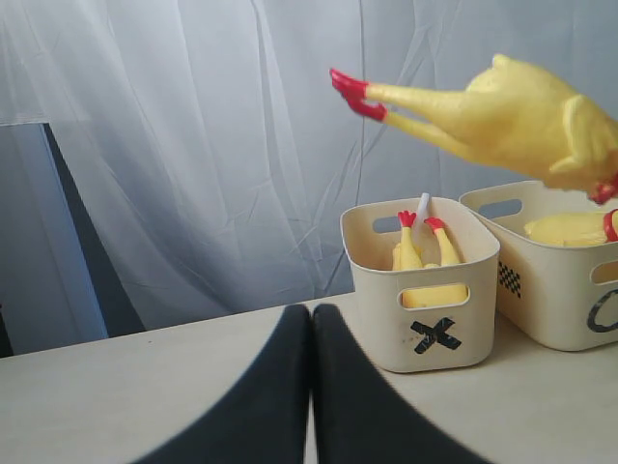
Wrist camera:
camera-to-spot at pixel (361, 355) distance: 91 mm
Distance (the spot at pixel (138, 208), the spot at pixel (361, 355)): 885 mm
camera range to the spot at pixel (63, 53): 795 mm
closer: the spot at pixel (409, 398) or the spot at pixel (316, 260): the spot at pixel (409, 398)
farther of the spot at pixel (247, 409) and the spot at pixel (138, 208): the spot at pixel (138, 208)
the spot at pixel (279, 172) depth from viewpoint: 864 mm
